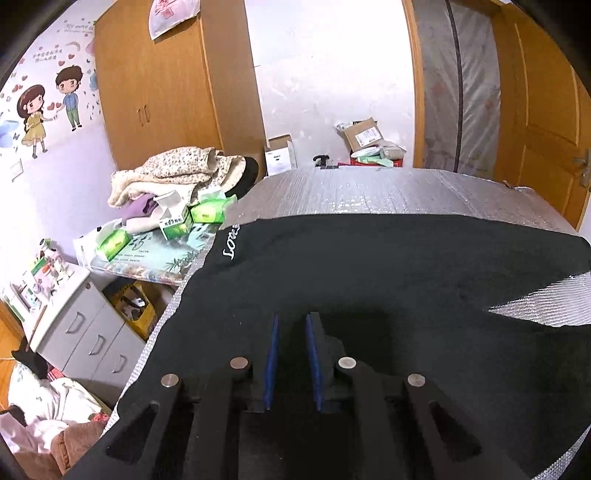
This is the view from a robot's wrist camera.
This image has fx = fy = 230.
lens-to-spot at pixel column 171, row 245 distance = 0.612 meters
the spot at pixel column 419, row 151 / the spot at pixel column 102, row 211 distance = 1.983 meters
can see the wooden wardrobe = Yes
